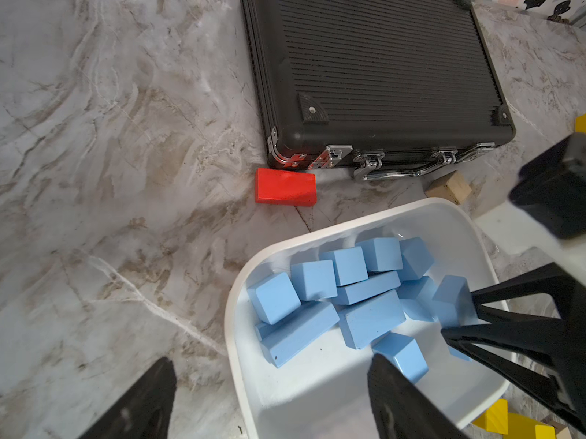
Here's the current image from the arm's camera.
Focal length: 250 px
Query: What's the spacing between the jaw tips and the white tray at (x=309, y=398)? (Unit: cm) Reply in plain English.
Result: About 15.5cm from the white tray.
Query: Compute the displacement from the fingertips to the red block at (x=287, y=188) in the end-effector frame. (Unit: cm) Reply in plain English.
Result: 1.4cm right, 1.1cm up and 16.5cm forward, relative to the hand.
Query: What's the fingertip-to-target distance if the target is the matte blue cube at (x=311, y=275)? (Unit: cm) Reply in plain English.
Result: 11.9cm in a straight line.
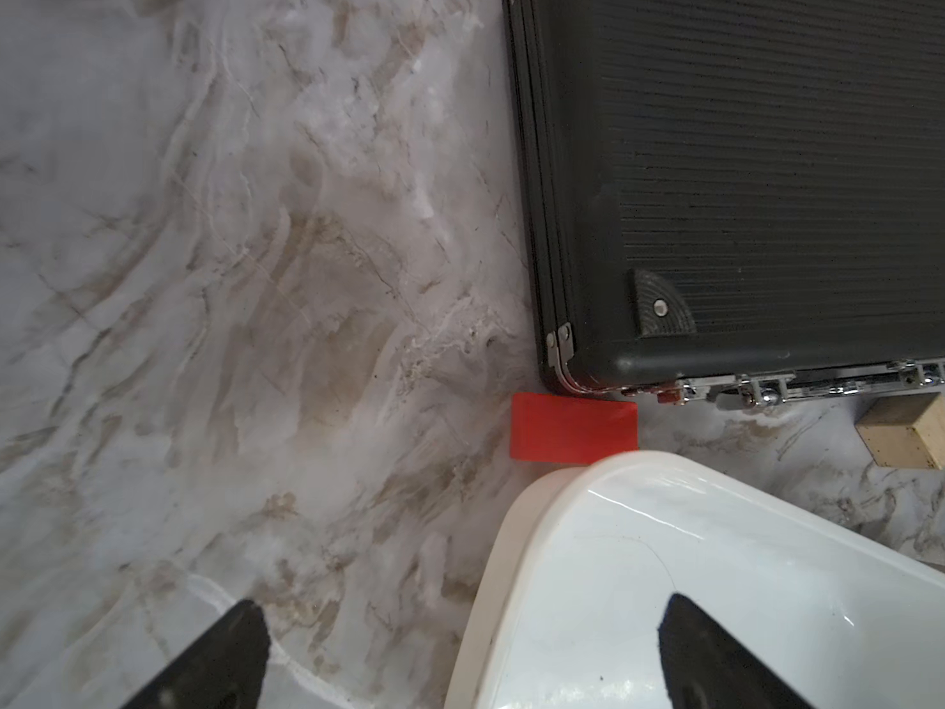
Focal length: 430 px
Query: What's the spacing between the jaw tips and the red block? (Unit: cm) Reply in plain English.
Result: About 11.7cm from the red block.
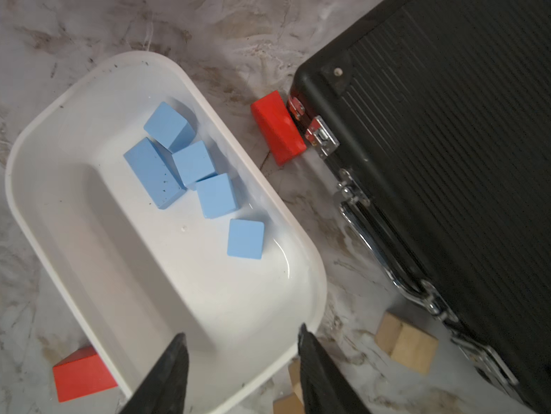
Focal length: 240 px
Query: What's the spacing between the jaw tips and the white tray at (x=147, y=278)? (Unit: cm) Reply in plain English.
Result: About 16.4cm from the white tray.
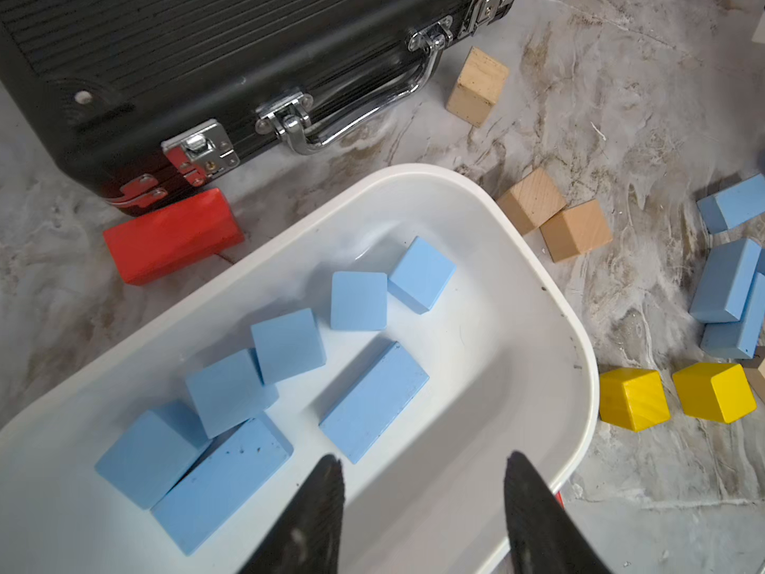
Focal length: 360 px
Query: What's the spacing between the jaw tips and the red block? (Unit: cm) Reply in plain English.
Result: About 18.0cm from the red block.
